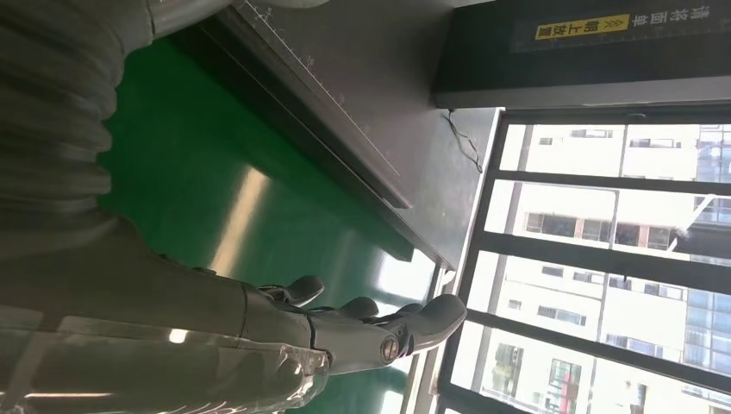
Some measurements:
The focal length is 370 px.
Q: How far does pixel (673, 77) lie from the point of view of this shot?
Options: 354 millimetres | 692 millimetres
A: 354 millimetres
